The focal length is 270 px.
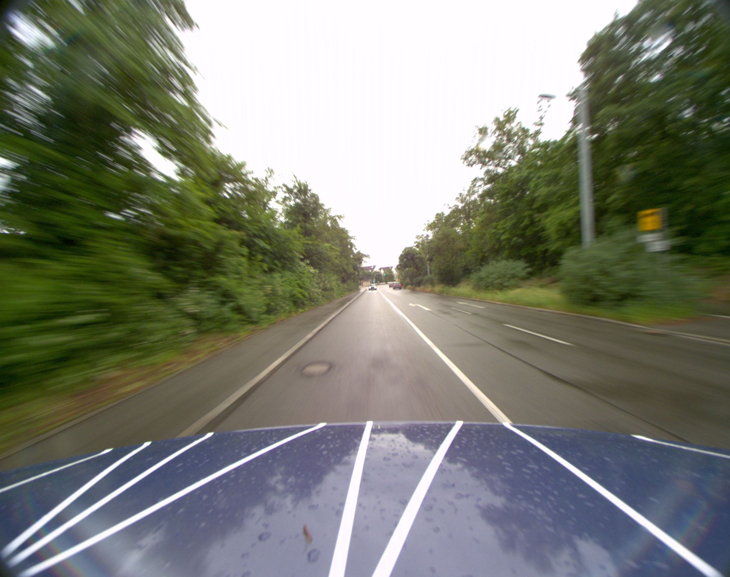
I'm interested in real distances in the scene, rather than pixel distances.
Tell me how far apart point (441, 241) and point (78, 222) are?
28.2 m

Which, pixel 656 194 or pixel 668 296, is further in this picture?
pixel 656 194

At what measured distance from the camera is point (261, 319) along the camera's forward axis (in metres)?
9.82

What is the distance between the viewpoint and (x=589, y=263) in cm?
913

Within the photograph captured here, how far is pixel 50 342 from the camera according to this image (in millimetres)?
3874

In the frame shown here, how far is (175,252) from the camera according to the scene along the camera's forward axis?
788 centimetres

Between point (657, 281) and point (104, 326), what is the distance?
13.3 meters

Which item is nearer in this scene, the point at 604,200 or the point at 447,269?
the point at 604,200

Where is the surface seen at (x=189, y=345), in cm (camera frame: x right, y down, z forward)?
(-357, 116, 550)

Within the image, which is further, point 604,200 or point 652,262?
point 604,200

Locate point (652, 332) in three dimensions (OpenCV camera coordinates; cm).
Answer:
(721, 109, 650)

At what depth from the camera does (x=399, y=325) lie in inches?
367

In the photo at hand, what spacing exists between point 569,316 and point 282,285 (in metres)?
12.2

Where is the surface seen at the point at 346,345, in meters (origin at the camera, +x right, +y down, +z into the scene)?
(-0.50, 1.55, 7.27)

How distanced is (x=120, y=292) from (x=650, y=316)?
1289cm

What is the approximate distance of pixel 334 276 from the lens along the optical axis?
3010cm

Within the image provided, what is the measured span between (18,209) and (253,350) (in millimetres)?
4841

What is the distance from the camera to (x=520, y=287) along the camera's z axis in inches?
598

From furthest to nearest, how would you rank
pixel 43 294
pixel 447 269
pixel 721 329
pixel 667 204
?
pixel 447 269, pixel 667 204, pixel 721 329, pixel 43 294

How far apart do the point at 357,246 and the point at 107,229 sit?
3524 centimetres

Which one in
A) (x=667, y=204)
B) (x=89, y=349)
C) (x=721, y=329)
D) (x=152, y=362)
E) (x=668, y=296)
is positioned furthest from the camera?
(x=667, y=204)

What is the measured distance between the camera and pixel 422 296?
22.9 metres

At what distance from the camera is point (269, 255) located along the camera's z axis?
46.5 ft
